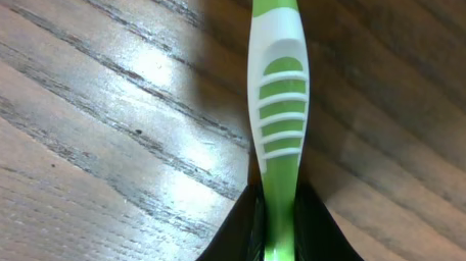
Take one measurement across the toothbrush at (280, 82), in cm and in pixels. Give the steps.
True size ≈ 1.4 cm
Edges: (247, 82), (308, 82)
Size in the image = 308 - 247 = 61 px
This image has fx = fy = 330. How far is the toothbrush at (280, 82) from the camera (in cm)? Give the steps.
Depth = focal length · true size / size in the image = 330 · 1.4 / 61 = 7.6 cm
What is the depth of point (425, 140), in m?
0.091
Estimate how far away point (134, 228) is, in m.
0.102
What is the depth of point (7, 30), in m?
0.076
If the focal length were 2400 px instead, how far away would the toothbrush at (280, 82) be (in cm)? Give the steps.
Depth = focal length · true size / size in the image = 2400 · 1.4 / 61 = 55.1 cm
